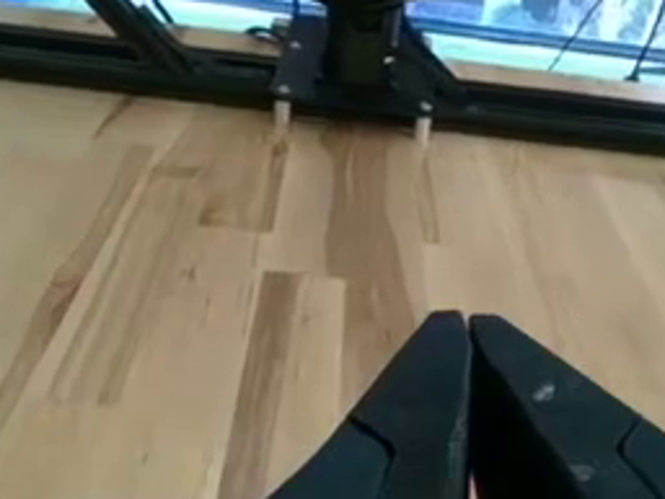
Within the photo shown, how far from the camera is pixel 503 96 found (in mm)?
697

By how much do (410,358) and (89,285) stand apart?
14.46 inches

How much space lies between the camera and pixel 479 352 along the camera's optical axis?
0.298 ft

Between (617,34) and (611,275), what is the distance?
10.516 feet

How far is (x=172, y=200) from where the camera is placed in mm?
515

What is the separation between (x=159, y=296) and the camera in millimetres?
431

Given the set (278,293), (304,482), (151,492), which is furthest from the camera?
(278,293)

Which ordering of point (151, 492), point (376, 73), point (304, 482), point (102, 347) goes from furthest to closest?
point (376, 73) > point (102, 347) > point (151, 492) > point (304, 482)

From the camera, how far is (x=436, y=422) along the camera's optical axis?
74 mm

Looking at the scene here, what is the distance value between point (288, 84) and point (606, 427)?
584 mm

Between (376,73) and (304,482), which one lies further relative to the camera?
(376,73)

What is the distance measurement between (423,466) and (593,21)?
142.20 inches

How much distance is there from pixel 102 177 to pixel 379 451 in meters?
0.488

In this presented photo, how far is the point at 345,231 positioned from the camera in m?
0.505

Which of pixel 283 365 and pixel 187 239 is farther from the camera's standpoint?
pixel 187 239

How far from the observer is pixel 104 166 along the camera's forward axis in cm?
54.5

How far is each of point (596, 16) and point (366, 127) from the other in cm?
304.5

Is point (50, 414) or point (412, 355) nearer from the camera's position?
point (412, 355)

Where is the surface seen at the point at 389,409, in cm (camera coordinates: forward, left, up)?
(7.7, -0.5, -1.4)

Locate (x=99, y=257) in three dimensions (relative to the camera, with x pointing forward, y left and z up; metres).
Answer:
(0.455, 0.122, -0.004)

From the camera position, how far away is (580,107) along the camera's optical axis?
70.1 cm

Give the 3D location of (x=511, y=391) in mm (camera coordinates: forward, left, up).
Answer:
(80, -17, -14)

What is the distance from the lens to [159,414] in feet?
1.179
